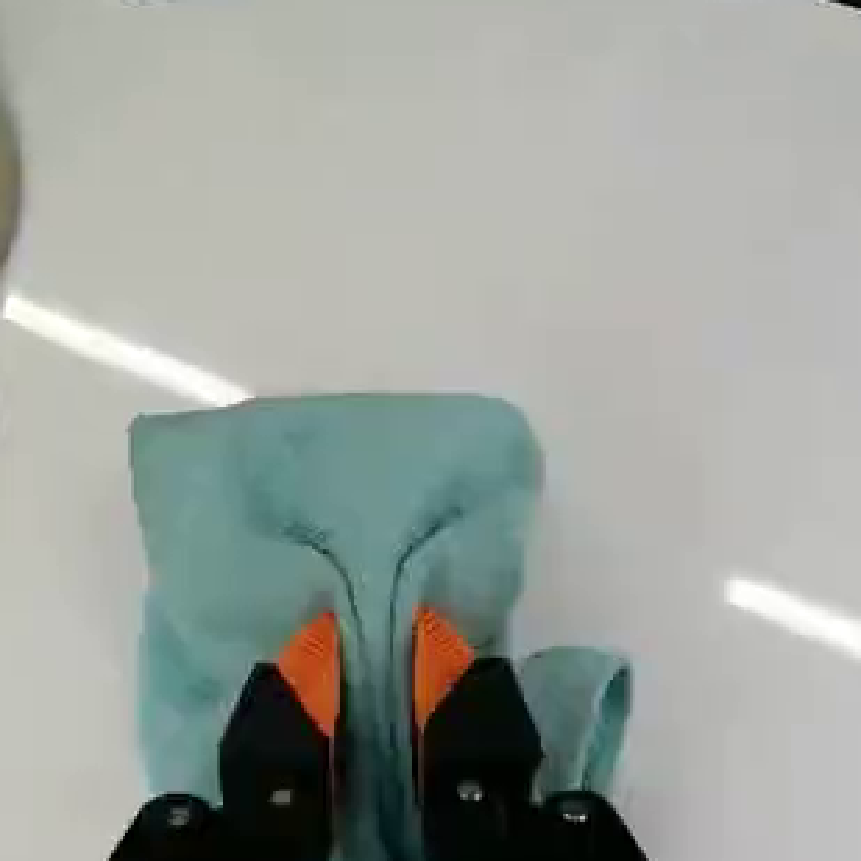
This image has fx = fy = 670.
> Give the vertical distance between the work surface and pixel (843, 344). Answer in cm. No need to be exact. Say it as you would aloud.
zero centimetres
